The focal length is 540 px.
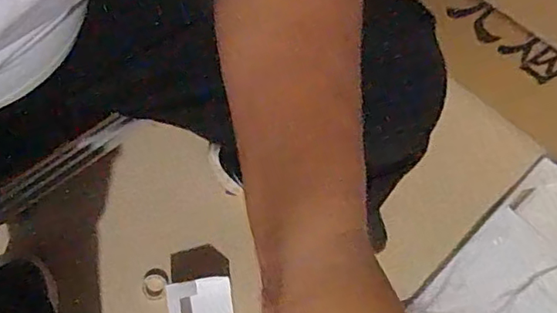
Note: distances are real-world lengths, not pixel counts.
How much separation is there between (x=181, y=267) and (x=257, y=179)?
546mm

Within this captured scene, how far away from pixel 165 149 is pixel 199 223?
0.123 m

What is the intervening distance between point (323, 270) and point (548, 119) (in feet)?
2.479

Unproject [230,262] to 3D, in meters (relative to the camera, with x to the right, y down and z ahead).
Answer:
(-0.074, 0.150, 0.763)

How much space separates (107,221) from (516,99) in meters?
0.637

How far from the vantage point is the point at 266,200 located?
9.25 inches

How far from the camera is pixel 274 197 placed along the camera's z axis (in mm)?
228

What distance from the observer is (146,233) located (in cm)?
76.8

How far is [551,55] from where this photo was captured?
0.735 meters

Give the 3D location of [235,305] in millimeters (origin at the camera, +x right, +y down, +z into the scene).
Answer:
(-66, 208, 753)

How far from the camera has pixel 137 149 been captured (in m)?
0.787

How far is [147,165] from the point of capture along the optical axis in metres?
0.786

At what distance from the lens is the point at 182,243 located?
77.0 centimetres

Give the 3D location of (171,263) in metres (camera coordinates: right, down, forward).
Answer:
(-0.157, 0.153, 0.756)

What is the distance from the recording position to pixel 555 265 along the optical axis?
0.854 metres
